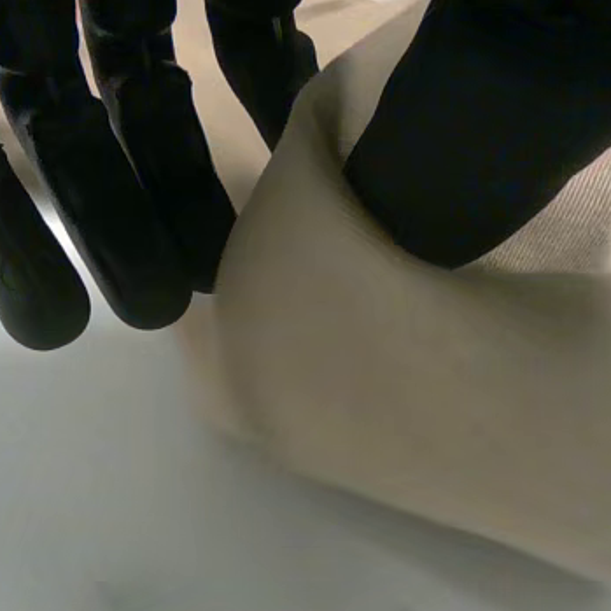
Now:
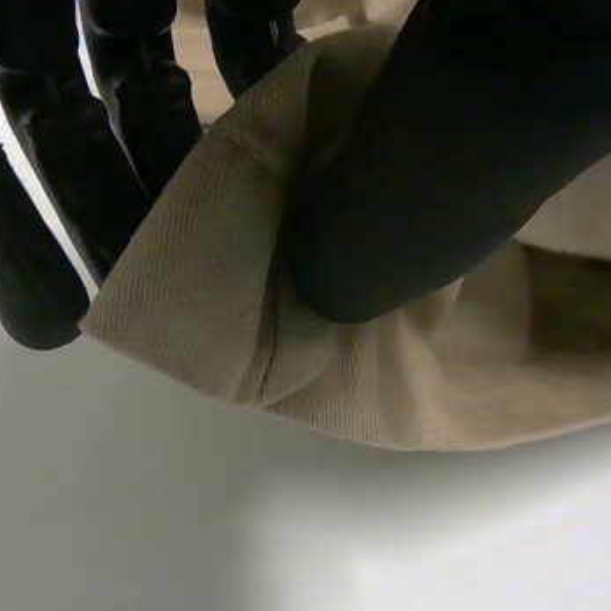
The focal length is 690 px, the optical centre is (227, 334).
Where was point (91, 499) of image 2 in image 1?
out of view
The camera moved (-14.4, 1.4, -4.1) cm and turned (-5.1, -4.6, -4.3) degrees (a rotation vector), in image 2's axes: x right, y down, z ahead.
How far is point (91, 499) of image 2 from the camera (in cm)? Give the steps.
In image 1: out of view, so can't triangulate
Depth ≈ 15.2 cm
